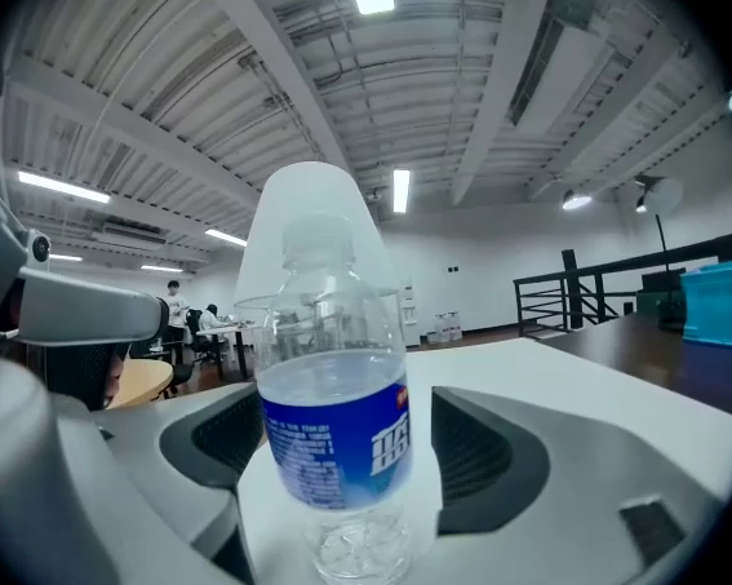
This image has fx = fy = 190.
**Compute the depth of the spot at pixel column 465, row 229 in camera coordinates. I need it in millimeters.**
3525 mm.

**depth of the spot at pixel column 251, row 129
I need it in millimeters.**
1491 mm.

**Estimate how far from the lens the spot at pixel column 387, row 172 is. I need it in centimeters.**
276 cm.

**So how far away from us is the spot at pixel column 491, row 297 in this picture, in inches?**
136 in.

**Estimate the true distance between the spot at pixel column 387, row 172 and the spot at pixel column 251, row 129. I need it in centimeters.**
202 cm.

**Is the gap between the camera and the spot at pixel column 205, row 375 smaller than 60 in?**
Nope.

